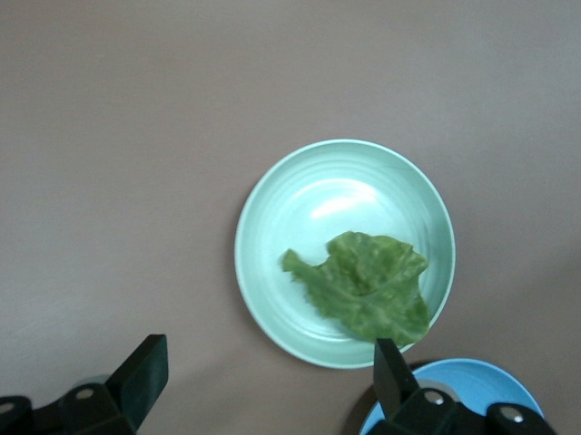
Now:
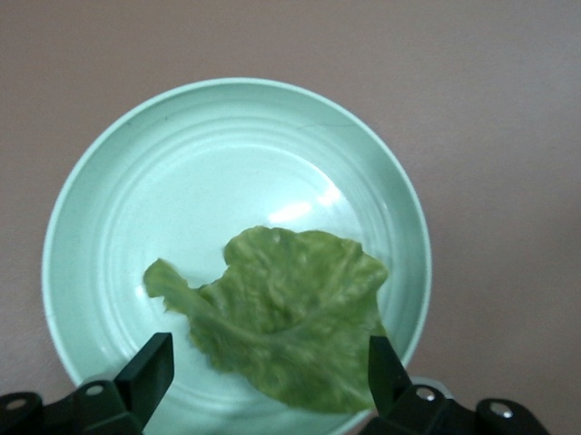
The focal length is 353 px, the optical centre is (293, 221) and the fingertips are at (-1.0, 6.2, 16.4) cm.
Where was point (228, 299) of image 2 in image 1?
[332, 275]
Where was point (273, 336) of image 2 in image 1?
[362, 297]
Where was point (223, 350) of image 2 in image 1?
[331, 304]
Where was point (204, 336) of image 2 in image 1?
[319, 295]
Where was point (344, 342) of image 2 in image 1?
[398, 304]
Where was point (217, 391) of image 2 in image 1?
[321, 328]
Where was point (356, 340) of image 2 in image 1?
[404, 304]
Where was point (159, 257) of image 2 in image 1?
[289, 248]
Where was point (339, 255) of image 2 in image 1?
[400, 252]
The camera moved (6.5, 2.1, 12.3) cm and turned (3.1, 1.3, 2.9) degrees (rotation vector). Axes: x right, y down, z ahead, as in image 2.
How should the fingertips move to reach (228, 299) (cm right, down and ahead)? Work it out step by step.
Match in image 1: (332, 275)
Lens distortion: small
Without the rotation = (332, 275) rotated by (-3.1, -1.3, -2.9) degrees = (327, 293)
Shift in x = 327 − 228 = 99 px
Pixels from centre = 327 − 293 = 34 px
Depth = (focal length × move right − pixels from centre × move ahead) ÷ shift = (353 × 6.5 − 34 × 12.3) ÷ 99 = (2294.5 − 418.2) ÷ 99 = 1876.3 ÷ 99 = 19.0 cm
Right of the camera = (x − centre x) × depth ÷ focal length = (228 − 293) × 19.0 ÷ 353 = -3.5 cm
Down from the camera = (y − centre y) × depth ÷ focal length = (299 − 221) × 19.0 ÷ 353 = 4.2 cm
From the fingertips = (right, down, depth) − fingertips = (-3.5, 4.2, 19.0) − (-1.0, 6.2, 16.4) = (-2.5, -2.0, 2.6) cm
Between the fingers? no
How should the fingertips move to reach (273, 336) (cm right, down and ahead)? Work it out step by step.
Match in image 1: (362, 297)
Lens distortion: small
Without the rotation = (362, 297) rotated by (-3.1, -1.3, -2.9) degrees = (359, 313)
Shift in x = 359 − 273 = 86 px
Pixels from centre = 359 − 293 = 66 px
Depth = (focal length × move right − pixels from centre × move ahead) ÷ shift = (353 × 6.5 − 66 × 12.3) ÷ 86 = (2294.5 − 811.8) ÷ 86 = 1482.7 ÷ 86 = 17.2 cm
Right of the camera = (x − centre x) × depth ÷ focal length = (273 − 293) × 17.2 ÷ 353 = -1.0 cm
Down from the camera = (y − centre y) × depth ÷ focal length = (336 − 221) × 17.2 ÷ 353 = 5.6 cm
From the fingertips = (right, down, depth) − fingertips = (-1.0, 5.6, 17.2) − (-1.0, 6.2, 16.4) = (0.0, -0.6, 0.8) cm
Between the fingers? maybe
